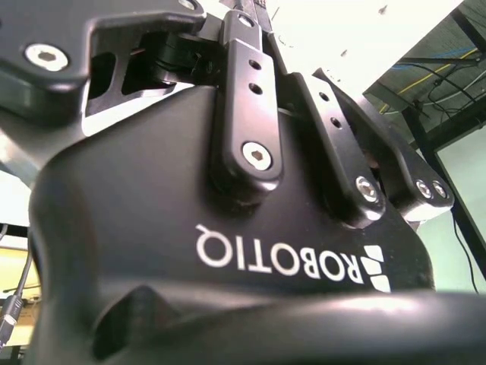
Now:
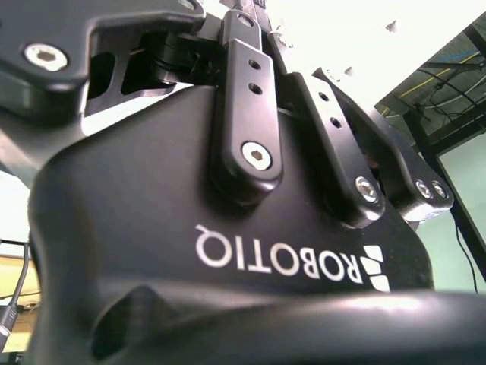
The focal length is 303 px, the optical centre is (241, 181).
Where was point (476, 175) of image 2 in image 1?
[474, 170]
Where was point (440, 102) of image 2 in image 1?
[439, 98]
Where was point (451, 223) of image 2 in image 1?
[450, 218]
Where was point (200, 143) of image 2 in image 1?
moved
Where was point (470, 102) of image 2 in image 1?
[469, 98]
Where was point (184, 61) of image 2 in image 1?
moved
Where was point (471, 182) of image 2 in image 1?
[470, 178]
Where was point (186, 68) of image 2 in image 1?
moved
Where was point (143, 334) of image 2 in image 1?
on the gripper
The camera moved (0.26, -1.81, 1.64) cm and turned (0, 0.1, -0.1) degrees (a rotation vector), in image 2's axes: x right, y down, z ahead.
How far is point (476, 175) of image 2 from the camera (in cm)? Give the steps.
Same point in image 1: (474, 170)
Lens distortion: too large to triangulate
Depth by eye ≈ 121.5 cm
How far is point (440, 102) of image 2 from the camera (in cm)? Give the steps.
Same point in image 1: (439, 98)
Lens distortion: small
Corrected for the turn = (439, 98) rotated by (0, -0.1, 0.1) degrees = (438, 98)
Parallax in y = 98 - 102 = -4 px, too small to triangulate
Depth by eye ≈ 123.2 cm
